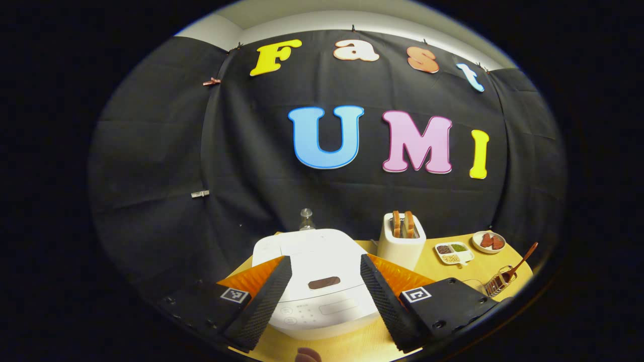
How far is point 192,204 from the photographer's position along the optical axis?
2.022ft

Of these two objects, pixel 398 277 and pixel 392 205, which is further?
pixel 392 205

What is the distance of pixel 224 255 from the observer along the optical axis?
760 mm

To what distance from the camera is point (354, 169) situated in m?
0.652

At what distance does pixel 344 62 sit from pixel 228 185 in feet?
3.003

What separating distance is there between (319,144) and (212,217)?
2.389 feet

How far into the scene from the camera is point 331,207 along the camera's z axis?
2.307ft

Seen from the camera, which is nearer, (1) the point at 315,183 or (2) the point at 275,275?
(2) the point at 275,275

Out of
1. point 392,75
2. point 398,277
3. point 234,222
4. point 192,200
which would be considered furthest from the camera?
point 234,222

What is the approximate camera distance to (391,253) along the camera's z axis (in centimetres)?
39.2

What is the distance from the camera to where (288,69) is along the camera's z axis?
23.51 inches

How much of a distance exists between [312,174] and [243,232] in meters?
0.553

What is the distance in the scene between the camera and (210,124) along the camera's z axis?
67.4cm

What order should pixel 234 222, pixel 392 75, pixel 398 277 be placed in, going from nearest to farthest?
pixel 398 277 < pixel 392 75 < pixel 234 222

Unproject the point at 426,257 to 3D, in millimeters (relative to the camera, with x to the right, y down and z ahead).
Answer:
(381, 308, 445)

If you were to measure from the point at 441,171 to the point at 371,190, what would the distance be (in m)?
0.346

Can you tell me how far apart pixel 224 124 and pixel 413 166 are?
95.6 cm

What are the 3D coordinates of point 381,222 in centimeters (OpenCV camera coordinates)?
(27.0, 20.3, 68.5)

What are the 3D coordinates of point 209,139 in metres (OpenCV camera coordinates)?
(-0.616, -0.275, 0.688)

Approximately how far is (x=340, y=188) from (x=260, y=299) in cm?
62.2

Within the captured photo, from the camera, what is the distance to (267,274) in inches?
4.28

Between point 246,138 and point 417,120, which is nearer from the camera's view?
point 417,120

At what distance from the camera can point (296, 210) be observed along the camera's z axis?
0.728 metres
